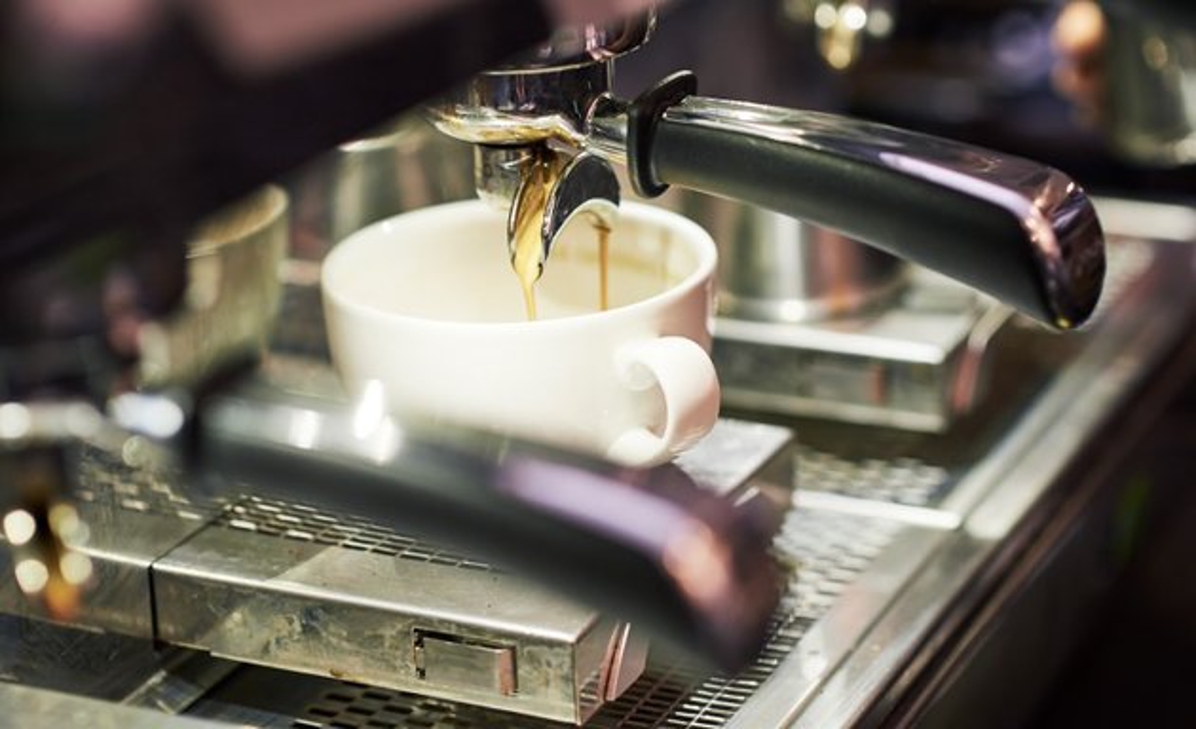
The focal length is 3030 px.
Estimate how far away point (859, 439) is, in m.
0.894
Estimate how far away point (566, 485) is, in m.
0.597
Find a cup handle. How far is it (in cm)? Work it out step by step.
Pixel: (676, 392)
Edges: (650, 464), (682, 336)
Apparent size = √((682 − 650)² + (464 − 336)²) = 132 px
Actual size ≈ 3.1 cm
Depth = focal length × actual size / apparent size = 3030 × 3.1 / 132 = 71.2 cm
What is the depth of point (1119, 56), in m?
1.046
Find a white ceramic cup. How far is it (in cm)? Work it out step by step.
Pixel: (517, 365)
Edges: (323, 297), (707, 354)
Apparent size = √((707 − 323)² + (354 − 297)²) = 388 px
Actual size ≈ 9.3 cm
Depth = focal length × actual size / apparent size = 3030 × 9.3 / 388 = 72.6 cm
